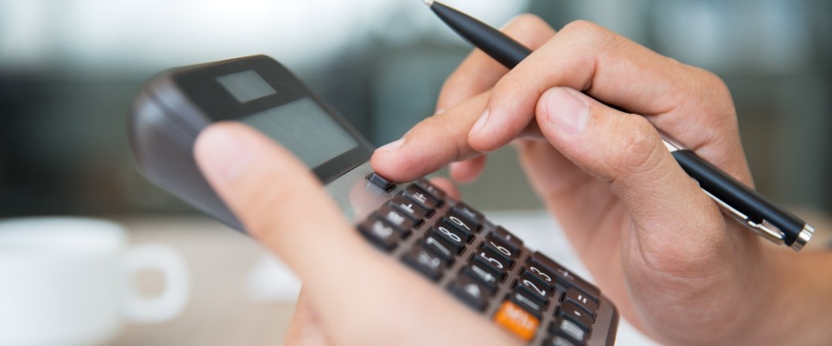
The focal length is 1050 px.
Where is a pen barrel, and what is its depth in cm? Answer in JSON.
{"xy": [738, 196], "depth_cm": 33.2}
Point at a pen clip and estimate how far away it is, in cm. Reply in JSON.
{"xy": [751, 222], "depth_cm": 33.4}
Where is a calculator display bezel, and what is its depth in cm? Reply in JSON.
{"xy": [283, 96], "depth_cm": 31.9}
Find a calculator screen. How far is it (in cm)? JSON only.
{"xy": [304, 131], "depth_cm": 31.6}
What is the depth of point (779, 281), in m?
0.38
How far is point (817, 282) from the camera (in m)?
0.41
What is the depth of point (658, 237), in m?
0.34
